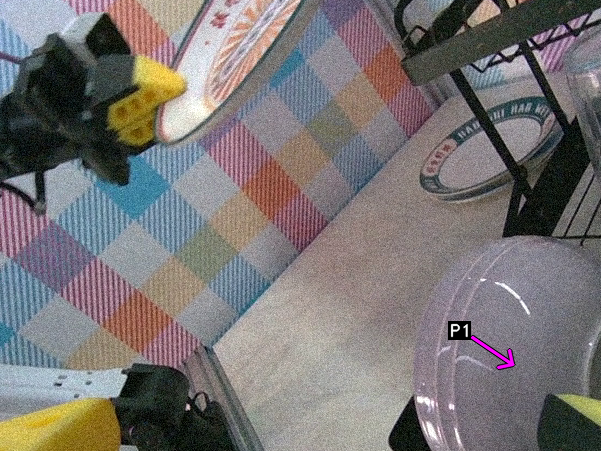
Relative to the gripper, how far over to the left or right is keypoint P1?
Right: 8.5 cm.
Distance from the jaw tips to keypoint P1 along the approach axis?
8.6 cm.
